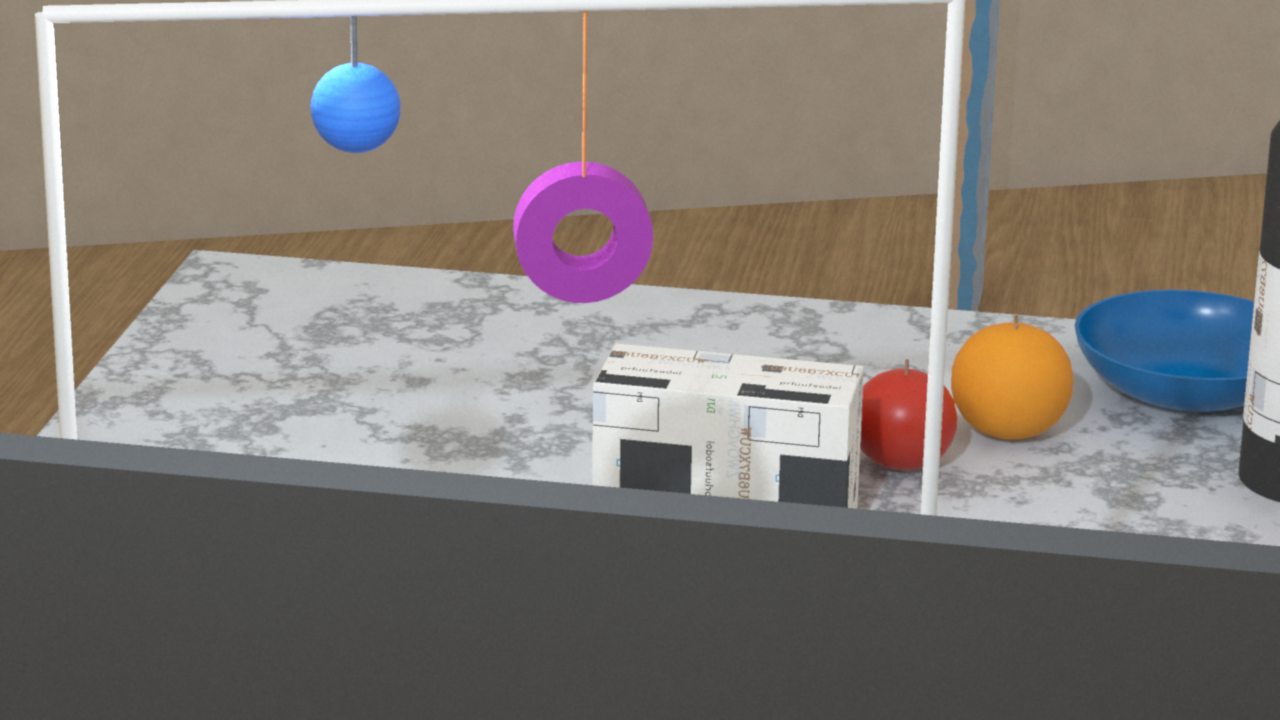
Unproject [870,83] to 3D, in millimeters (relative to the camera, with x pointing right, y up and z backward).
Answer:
(363, 436, -5124)

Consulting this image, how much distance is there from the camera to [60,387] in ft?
5.19

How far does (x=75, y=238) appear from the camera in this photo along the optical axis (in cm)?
494.6

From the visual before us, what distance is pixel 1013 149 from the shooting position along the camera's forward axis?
17.130 ft

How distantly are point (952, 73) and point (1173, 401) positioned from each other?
0.65 metres

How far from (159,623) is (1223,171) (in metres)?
4.38

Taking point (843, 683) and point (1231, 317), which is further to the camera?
point (1231, 317)

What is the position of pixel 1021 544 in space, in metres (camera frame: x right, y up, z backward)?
(0.122, -0.059, -1.040)

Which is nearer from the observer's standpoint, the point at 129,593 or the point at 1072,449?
the point at 129,593

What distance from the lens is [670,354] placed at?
2026mm

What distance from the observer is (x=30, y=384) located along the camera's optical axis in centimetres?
446.4

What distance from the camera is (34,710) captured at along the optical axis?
1.12 m

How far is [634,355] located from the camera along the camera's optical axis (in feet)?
6.64

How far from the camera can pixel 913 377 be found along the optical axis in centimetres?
209.5

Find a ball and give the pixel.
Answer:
(355,108)

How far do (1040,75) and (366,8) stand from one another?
3.74 metres

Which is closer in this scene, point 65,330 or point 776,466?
point 65,330

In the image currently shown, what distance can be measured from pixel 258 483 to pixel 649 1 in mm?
530
